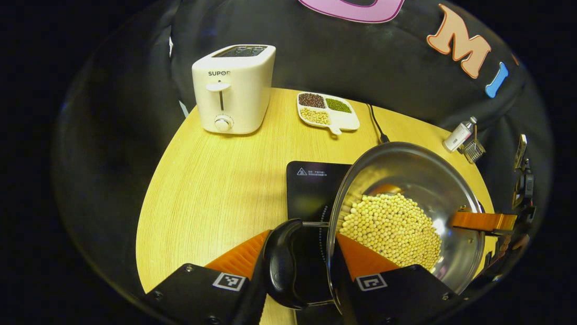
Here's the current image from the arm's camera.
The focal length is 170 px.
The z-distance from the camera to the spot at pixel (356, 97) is 46.7 cm.
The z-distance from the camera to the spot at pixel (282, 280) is 7.8 cm.
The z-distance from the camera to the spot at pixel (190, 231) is 17.6 cm.
